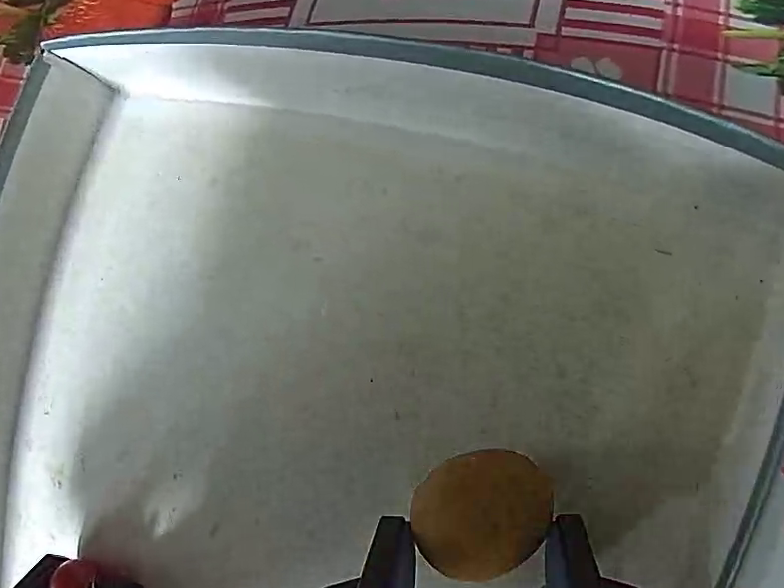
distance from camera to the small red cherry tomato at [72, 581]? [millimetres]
136 mm

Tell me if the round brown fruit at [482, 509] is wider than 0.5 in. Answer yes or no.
yes

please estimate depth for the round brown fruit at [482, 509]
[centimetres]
11 cm

